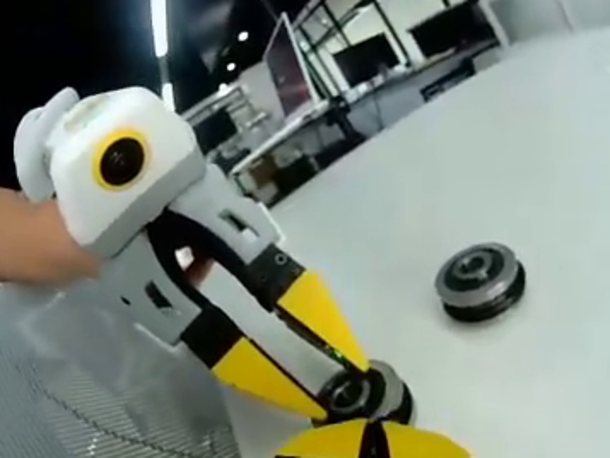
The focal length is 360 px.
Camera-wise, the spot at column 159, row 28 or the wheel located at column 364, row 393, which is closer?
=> wheel located at column 364, row 393
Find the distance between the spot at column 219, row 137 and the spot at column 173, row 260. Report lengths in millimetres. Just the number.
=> 3645
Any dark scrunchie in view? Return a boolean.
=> false
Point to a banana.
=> not in the image
